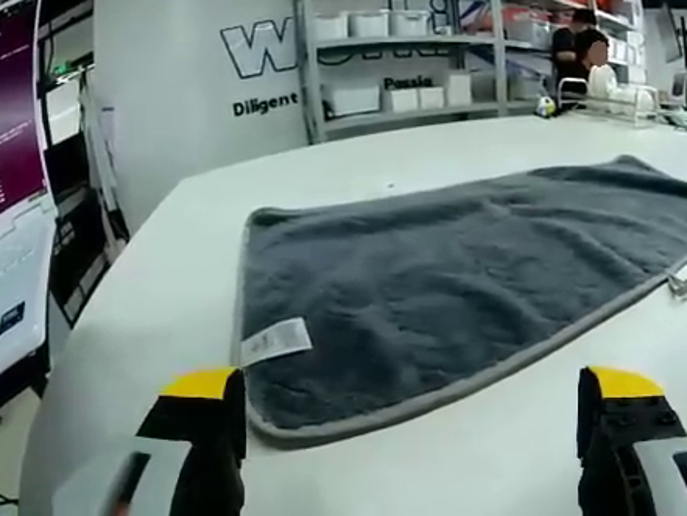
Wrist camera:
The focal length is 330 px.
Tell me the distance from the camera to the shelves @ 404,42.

2107 mm

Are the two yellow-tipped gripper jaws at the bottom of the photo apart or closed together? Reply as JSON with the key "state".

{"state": "apart"}

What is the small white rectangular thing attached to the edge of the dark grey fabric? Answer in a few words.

A fabric label or tag

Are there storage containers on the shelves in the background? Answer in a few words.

Yes, there are.

